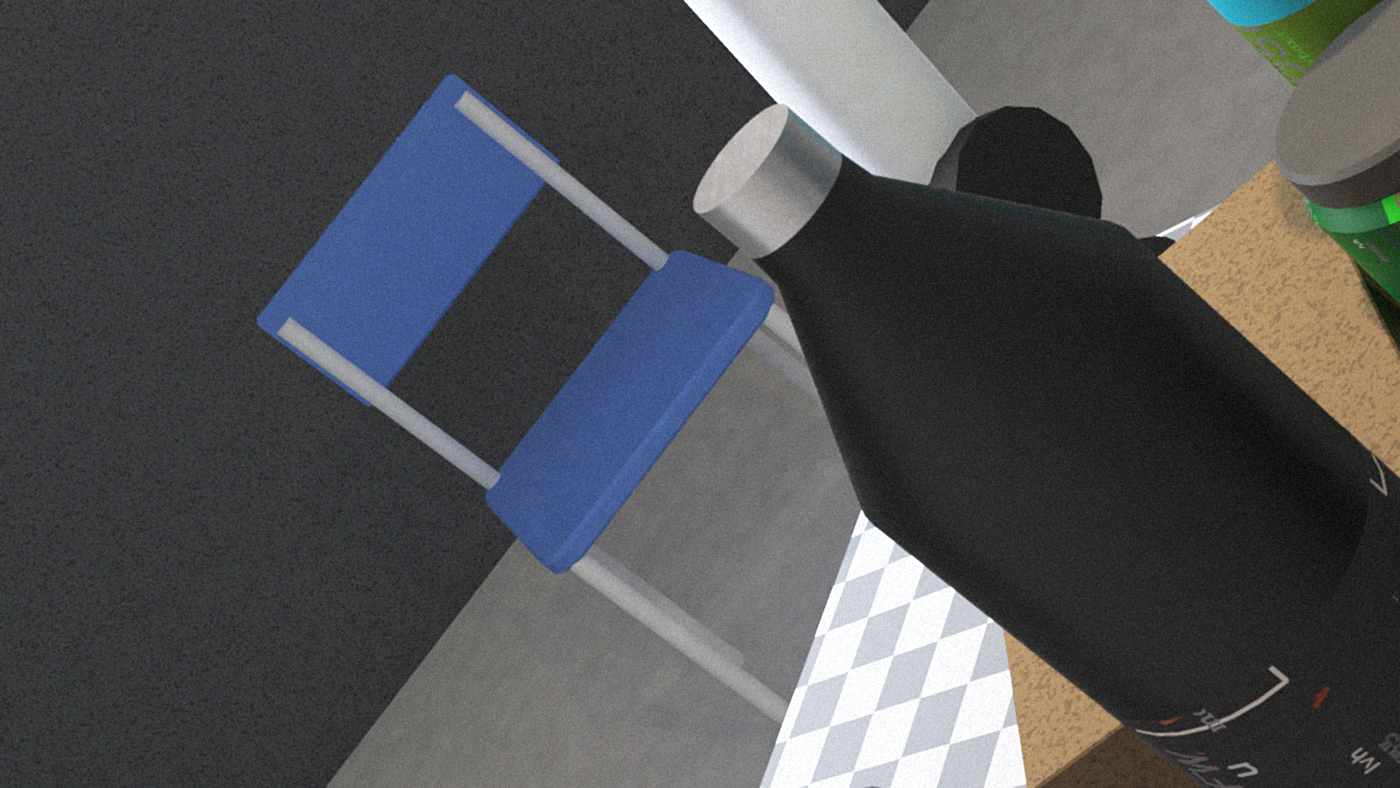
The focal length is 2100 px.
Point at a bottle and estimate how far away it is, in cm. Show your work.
Pixel: (1090, 460)
Opposite edges: (960, 594), (1199, 295)
Apparent size = √((1199 - 960)² + (594 - 295)²) = 383 px
Real size ≈ 8.5 cm
Depth = focal length · real size / apparent size = 2100 · 8.5 / 383 = 46.6 cm
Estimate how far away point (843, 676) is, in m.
0.948
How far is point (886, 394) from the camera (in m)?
0.449
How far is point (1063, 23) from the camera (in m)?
3.591
